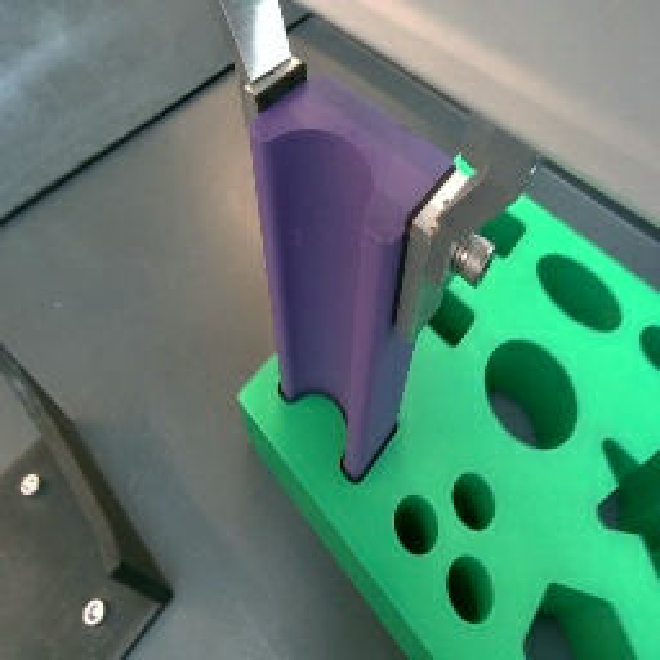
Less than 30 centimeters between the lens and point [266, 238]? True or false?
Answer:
true
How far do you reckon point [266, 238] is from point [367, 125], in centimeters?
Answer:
5 centimeters
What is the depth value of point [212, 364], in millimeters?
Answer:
289 millimeters
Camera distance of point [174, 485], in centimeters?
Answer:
25 centimeters
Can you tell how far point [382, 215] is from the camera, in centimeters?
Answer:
11 centimeters
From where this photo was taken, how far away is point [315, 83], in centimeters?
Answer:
14 centimeters
